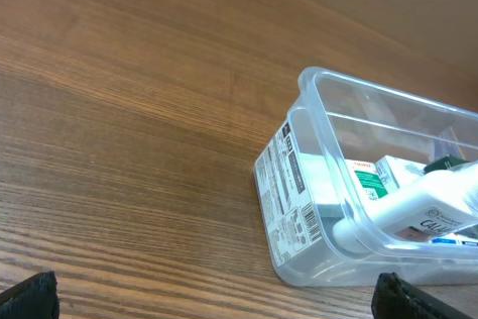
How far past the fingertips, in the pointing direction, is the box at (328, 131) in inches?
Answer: 4 in
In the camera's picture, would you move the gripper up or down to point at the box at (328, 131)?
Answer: up
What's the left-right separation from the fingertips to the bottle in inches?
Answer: 5 in right
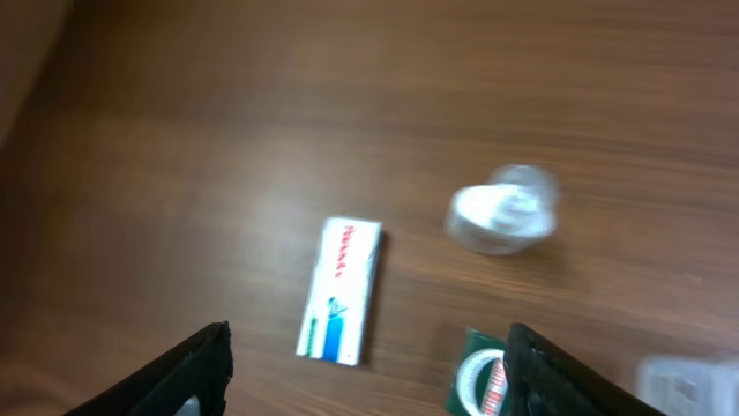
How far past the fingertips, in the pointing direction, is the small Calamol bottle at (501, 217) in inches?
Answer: 5 in
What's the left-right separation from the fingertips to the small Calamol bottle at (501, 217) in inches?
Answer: 3 in right
